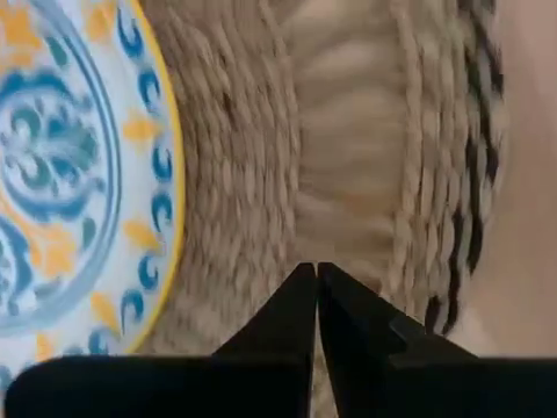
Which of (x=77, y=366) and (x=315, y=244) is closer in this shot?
(x=77, y=366)

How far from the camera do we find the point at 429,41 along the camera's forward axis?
4.60 inches

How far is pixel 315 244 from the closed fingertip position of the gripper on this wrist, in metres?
0.028

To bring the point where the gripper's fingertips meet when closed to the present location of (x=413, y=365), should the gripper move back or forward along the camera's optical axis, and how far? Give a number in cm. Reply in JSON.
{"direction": "back", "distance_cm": 5.9}

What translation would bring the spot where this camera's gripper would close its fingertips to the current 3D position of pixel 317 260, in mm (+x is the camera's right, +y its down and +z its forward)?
(3, 0, 28)

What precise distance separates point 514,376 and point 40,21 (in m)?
0.165

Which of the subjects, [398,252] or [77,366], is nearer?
[77,366]

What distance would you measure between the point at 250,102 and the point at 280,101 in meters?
0.011

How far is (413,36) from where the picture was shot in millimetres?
117

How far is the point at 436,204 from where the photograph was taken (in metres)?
0.128

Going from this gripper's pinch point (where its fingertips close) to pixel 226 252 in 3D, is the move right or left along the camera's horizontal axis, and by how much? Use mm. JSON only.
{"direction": "left", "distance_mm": 30}

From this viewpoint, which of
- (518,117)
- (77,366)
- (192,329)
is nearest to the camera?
(77,366)

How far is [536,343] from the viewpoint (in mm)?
139

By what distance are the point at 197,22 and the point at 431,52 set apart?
77 mm

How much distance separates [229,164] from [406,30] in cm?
7.2

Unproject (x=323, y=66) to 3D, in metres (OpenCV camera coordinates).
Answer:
(0.015, -0.046, 0.123)

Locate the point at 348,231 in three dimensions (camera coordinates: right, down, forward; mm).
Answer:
(25, 8, 134)

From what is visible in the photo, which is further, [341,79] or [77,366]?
[341,79]

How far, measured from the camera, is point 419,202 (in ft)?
0.421

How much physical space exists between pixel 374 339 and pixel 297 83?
9.0 cm

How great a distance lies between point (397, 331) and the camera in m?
0.065

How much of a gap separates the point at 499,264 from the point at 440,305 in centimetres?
2.5

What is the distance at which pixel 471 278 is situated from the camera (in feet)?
0.435

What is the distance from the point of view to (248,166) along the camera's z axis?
13.4cm

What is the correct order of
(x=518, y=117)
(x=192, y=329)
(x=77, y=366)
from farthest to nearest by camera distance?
(x=192, y=329), (x=518, y=117), (x=77, y=366)

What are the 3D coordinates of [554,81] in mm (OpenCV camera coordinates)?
(82, -38, 112)

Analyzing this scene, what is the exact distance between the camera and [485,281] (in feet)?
0.435
